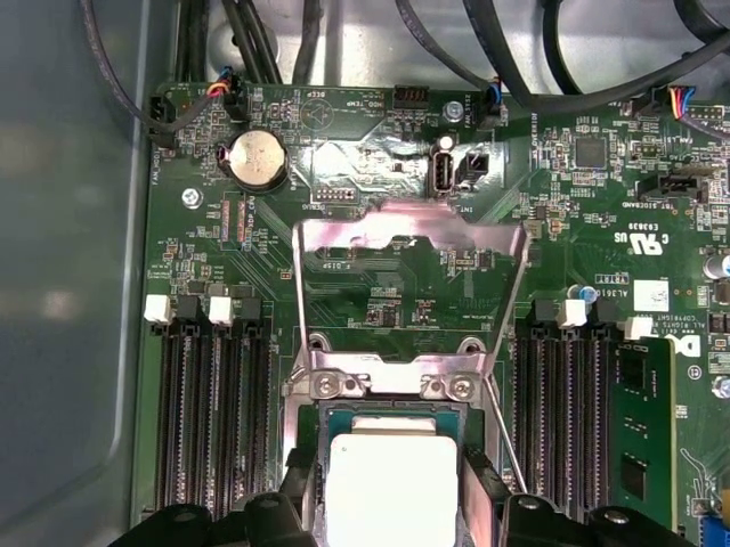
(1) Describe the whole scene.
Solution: A green circuit board sits inside a grey metal case, with black memory slots on both sides and a raised metal frame in the middle. Dark gripper fingers reach in from the bottom, around a pale square in the socket area. Black cables run across the top, and a round coin-like battery is at the upper left.
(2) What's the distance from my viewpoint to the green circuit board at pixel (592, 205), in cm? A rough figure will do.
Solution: 17 centimeters
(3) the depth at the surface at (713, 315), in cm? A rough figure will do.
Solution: 16 centimeters
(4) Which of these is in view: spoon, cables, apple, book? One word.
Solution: Cables
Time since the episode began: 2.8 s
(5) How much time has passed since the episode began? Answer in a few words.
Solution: 2.8 s
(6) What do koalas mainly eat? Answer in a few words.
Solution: Eucalyptus leaves
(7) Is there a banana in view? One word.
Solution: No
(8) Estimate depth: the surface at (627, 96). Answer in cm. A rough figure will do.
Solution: 16 centimeters
